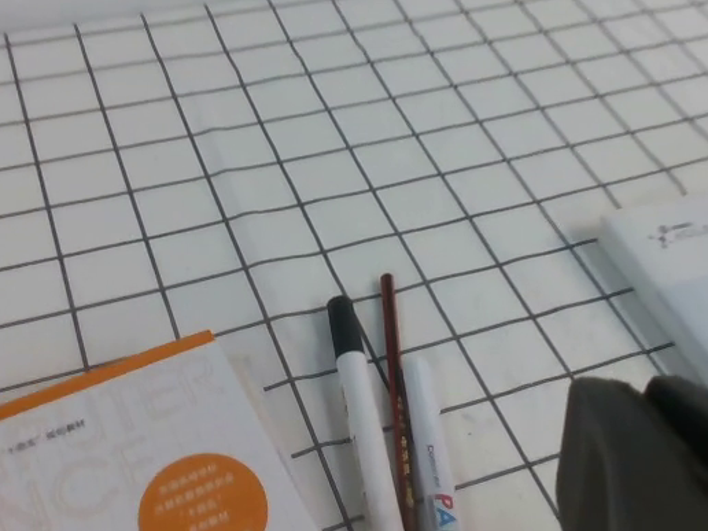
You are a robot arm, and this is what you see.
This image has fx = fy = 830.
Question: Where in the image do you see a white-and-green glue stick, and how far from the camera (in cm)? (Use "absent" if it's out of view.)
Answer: absent

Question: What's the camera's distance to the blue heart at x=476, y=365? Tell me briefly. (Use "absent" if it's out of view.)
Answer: absent

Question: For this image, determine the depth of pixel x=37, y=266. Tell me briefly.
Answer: Along the camera's viewing axis, pixel x=37, y=266 is 44.9 centimeters out.

